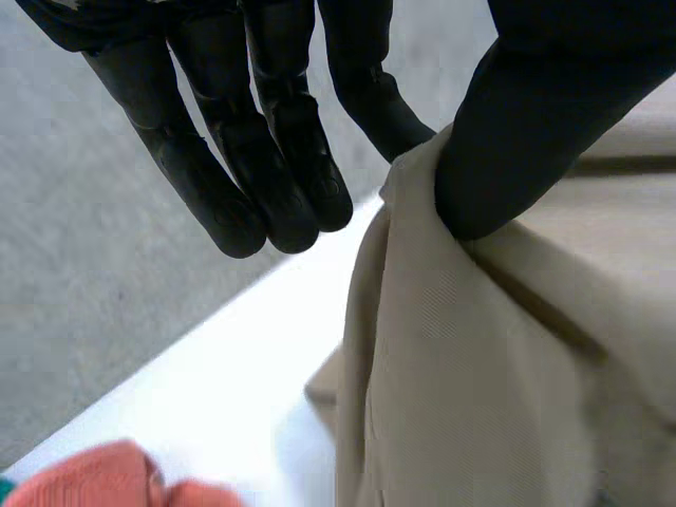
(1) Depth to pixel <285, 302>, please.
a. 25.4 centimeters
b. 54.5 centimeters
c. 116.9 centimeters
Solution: b
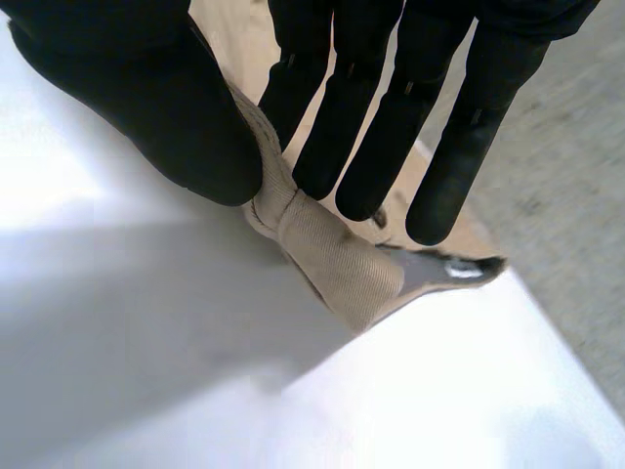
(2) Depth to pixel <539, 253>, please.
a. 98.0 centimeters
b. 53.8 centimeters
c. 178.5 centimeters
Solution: b
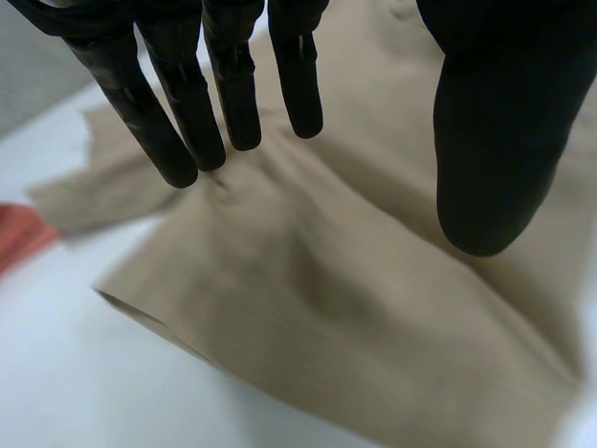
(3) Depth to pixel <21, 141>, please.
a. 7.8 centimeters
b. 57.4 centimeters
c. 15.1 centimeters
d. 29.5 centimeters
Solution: b
